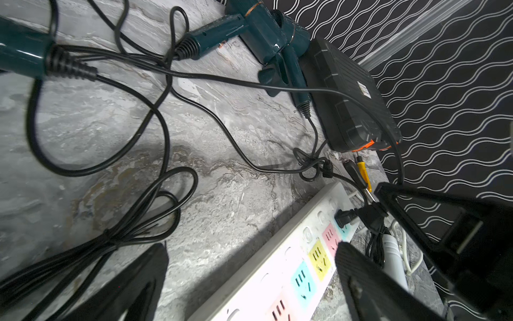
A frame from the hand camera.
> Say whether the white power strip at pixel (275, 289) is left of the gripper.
nope
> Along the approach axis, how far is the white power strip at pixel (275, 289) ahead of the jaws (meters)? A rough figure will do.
0.04 meters more.
